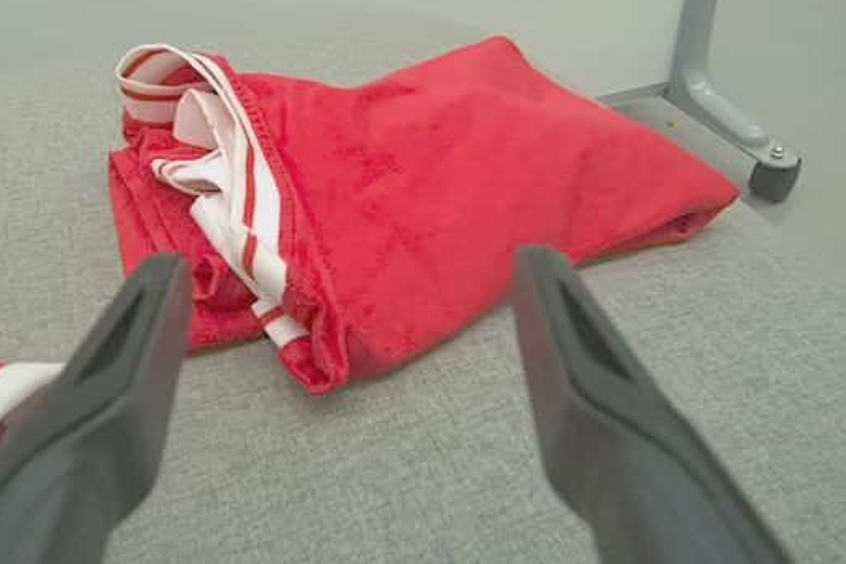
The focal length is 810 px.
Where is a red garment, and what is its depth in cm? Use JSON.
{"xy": [348, 202], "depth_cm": 27.9}
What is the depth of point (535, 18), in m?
0.94
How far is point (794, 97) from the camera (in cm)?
128.4
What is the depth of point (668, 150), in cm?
31.5
